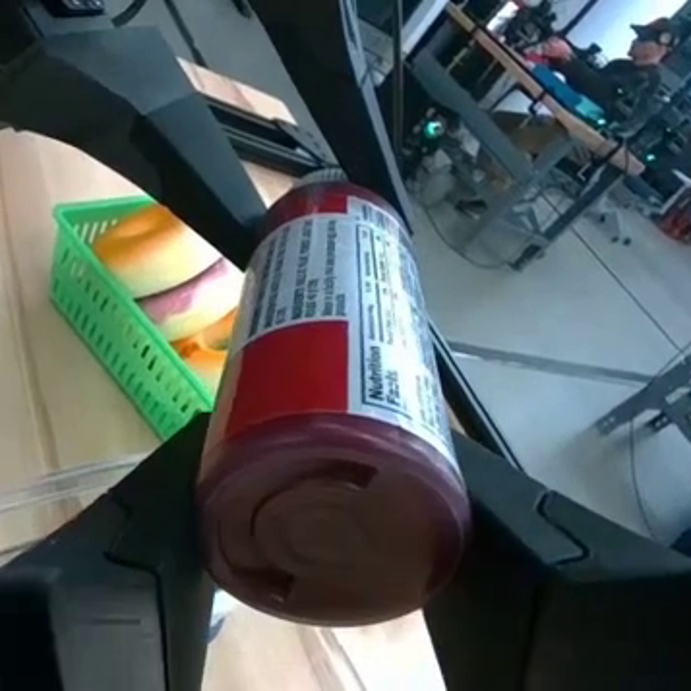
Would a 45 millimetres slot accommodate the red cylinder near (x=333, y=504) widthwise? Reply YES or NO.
YES
